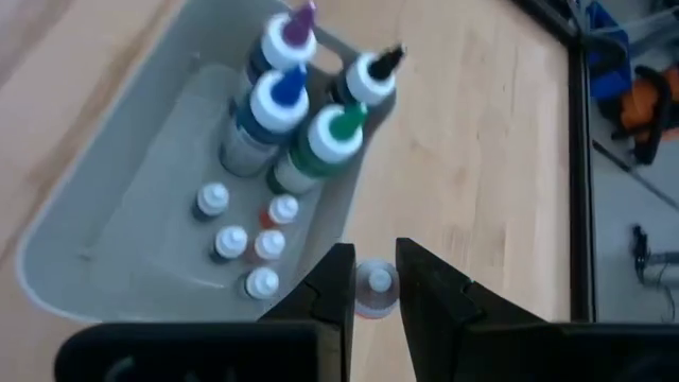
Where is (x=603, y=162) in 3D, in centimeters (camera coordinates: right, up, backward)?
(159.2, 18.1, -206.9)

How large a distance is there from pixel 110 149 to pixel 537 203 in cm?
42.5

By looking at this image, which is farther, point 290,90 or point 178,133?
point 178,133

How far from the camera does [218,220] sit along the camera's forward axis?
0.236 m

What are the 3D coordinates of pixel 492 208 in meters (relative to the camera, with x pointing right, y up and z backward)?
(0.164, -0.017, -0.370)

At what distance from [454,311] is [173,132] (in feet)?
0.758

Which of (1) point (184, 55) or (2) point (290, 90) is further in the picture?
(1) point (184, 55)

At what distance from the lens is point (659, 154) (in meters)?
2.400

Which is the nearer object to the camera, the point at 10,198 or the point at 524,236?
the point at 10,198

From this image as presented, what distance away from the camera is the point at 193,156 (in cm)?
23.9

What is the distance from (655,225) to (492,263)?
8.377ft

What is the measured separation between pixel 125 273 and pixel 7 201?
0.236 ft

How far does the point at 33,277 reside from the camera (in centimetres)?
12.9

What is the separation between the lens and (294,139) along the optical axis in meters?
0.202

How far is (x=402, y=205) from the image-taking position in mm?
315

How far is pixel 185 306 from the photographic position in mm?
214

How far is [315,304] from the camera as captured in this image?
65 mm

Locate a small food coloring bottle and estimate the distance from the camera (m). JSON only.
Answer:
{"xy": [375, 287], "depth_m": 0.096}
